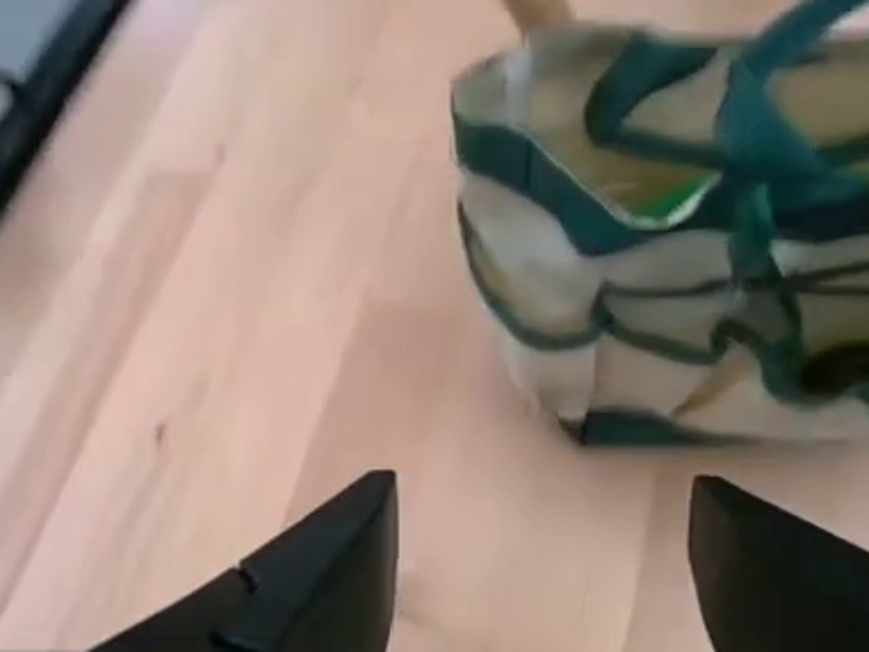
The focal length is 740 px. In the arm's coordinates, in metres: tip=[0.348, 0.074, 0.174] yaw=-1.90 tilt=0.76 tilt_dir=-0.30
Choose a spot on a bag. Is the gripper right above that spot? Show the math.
Bag: at (829, 226)
Spot straight below the gripper: (524, 621)
Error right in the image ≈ 0.075 m
Error up in the image ≈ 0.082 m
Image right, in the arm's axes = (cos(yaw), sin(yaw)) = (cos(-1.90), sin(-1.90)) = (-0.323, -0.946)
Image up, in the arm's axes = (-sin(yaw), cos(yaw)) = (0.946, -0.323)
Move = error right * image right + error up * image up = 0.075 * (-0.323, -0.946) + 0.082 * (0.946, -0.323) = (0.053, -0.097) m
Target = tip + move = (0.348, 0.074) + (0.053, -0.097) = (0.401, -0.023) m
Length of the move = sqrt(0.053^2 + (-0.097)^2) = 0.111 m
Lined up (within 0.02 m)? 0.111 >= 0.02, so no
